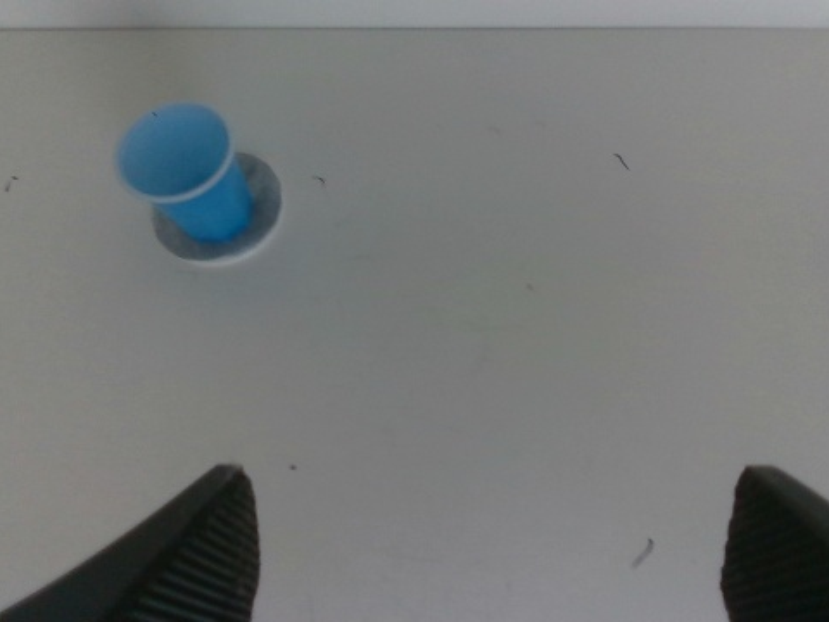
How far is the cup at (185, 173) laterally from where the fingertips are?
Just about 17.1 centimetres left.
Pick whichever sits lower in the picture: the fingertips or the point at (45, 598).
In the picture, the point at (45, 598) appears lower than the fingertips.
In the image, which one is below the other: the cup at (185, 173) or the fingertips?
The fingertips appear below the cup at (185, 173) in the image.
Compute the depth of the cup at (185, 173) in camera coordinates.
It's roughly 48.3 centimetres from the lens.
